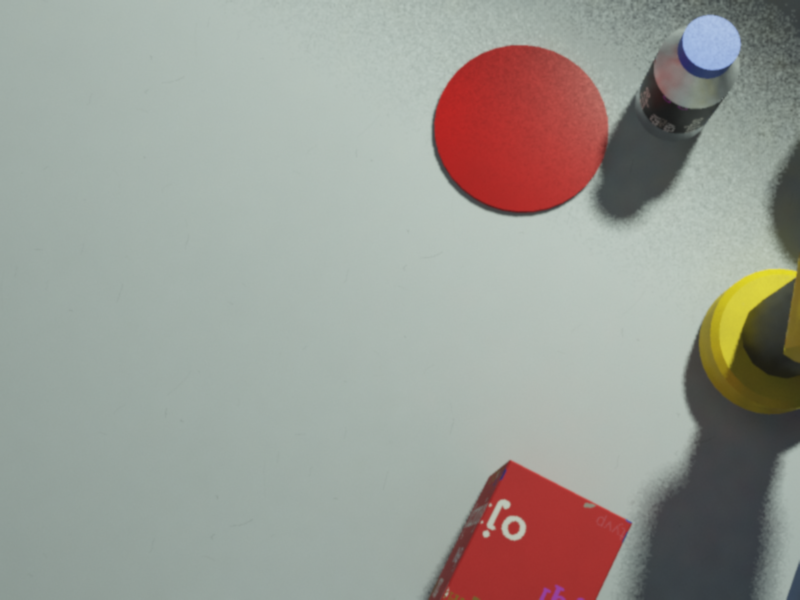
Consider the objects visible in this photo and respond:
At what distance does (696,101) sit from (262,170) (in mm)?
250

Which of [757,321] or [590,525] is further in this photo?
[757,321]

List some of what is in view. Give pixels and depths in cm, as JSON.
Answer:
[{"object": "coaster", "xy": [521, 128], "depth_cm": 76.8}]

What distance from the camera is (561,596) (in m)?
0.586

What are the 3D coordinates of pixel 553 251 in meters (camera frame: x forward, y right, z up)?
(0.758, 0.089, 0.028)

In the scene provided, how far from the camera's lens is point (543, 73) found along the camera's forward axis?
77.5cm

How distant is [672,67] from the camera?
69.8 centimetres

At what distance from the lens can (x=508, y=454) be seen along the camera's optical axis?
73.6 centimetres

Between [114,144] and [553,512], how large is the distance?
0.351 metres

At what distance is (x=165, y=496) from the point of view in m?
0.731

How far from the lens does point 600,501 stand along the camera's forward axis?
0.731m

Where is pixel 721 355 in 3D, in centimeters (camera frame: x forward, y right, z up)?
(71.2, 17.5, -3.0)

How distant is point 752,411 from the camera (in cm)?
73.7

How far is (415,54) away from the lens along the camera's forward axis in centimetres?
78.1

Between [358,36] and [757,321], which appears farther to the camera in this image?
[358,36]

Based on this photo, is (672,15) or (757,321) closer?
(757,321)

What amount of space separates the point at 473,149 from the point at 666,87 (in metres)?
0.120

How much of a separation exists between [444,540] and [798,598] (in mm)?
192
